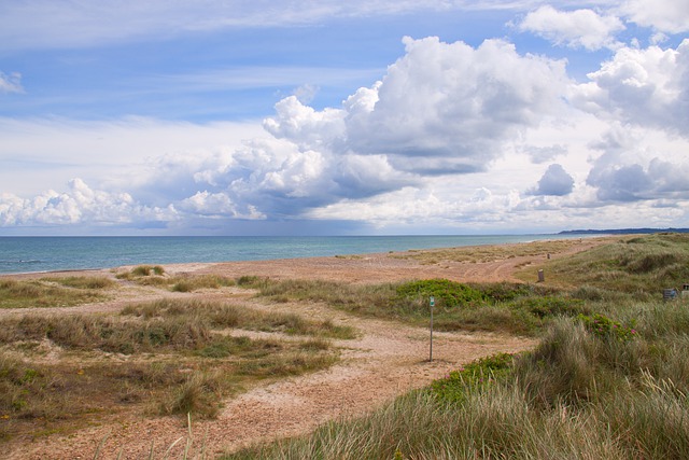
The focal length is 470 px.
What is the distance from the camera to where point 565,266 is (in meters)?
35.1

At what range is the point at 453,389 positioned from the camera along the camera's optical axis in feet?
21.3

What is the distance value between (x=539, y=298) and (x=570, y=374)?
1175 cm

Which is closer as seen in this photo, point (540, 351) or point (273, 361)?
point (540, 351)

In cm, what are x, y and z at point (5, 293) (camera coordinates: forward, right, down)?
(2139, -1550, 291)

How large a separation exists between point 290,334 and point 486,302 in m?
8.66

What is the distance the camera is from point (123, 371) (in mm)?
9570

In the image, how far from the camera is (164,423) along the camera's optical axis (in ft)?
23.5

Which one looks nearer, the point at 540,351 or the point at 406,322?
the point at 540,351

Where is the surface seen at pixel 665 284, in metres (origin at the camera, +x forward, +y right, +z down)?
(21.58, 14.84, 2.54)

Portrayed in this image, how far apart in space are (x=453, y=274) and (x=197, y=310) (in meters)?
24.9

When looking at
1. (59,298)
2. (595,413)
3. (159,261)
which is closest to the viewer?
(595,413)

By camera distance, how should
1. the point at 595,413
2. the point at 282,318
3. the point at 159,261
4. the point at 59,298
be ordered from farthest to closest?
the point at 159,261 → the point at 59,298 → the point at 282,318 → the point at 595,413

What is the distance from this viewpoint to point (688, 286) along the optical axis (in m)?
17.9

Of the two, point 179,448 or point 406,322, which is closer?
point 179,448

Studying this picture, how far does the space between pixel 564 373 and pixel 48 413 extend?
25.3 ft

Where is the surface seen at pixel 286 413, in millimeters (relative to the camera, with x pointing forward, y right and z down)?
(7809, -963, 3059)

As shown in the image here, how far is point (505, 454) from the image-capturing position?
3.70 m

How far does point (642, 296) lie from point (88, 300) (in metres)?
23.7

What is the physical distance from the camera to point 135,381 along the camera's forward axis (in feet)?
29.8

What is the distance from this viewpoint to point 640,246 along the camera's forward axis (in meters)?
36.9

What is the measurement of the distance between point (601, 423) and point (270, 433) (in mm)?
4578

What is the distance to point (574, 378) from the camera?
603cm
